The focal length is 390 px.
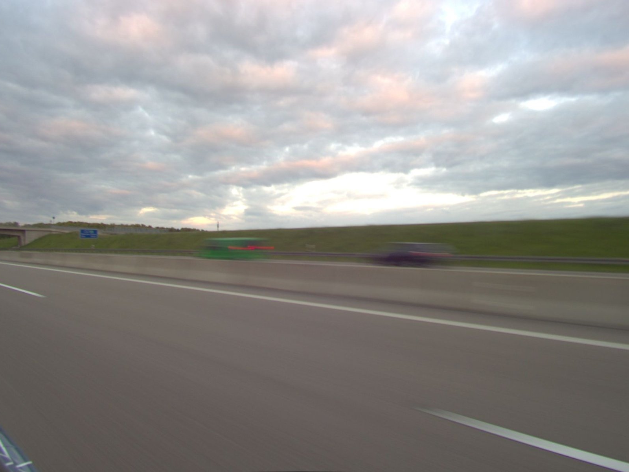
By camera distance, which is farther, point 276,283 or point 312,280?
point 276,283

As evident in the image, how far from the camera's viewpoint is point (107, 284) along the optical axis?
46.9 feet

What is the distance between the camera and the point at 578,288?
6.93 meters

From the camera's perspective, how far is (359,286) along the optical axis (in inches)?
388

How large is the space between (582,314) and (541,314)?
59cm

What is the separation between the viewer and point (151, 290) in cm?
1260

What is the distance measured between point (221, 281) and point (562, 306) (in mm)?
9830

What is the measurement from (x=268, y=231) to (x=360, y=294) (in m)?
41.5

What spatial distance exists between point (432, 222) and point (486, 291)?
28.8m

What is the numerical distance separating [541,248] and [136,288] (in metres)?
25.7

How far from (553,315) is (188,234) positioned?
199 ft

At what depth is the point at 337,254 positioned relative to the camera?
37.6m

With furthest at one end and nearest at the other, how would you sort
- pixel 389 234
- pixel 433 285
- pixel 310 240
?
1. pixel 310 240
2. pixel 389 234
3. pixel 433 285

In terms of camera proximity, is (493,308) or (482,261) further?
(482,261)

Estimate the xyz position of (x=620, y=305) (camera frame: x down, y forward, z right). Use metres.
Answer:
(1.09, 6.51, 4.96)

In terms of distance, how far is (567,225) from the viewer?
1117 inches

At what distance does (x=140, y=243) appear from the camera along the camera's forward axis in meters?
69.3

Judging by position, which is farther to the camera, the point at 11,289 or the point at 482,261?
the point at 482,261

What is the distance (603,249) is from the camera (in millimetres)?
25118

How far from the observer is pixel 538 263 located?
85.0 feet

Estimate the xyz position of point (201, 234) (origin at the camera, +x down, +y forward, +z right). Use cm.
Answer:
(-29, 5954, -1726)

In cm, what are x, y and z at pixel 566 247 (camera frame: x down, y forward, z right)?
(72, 2652, 1668)

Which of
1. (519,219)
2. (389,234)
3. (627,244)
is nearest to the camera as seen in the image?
(627,244)
